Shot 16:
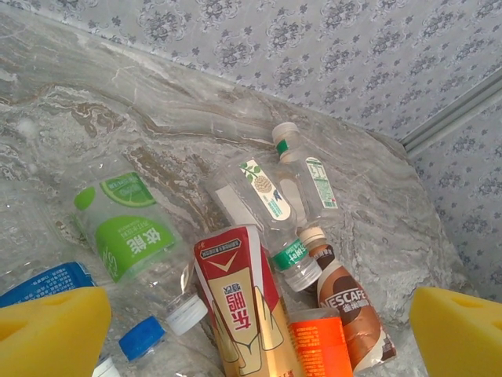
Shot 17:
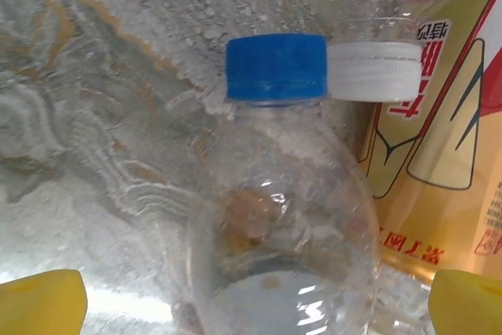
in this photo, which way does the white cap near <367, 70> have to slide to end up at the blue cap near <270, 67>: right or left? left
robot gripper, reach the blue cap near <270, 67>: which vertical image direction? up
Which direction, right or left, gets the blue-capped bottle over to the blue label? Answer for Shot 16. left
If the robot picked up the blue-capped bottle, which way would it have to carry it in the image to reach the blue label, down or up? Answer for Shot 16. up
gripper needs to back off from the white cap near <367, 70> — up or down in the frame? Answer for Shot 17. down
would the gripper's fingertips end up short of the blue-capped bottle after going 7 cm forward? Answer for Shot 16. yes
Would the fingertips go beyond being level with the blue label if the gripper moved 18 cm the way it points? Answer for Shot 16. yes
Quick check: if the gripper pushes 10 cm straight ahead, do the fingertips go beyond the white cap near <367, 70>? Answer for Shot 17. yes
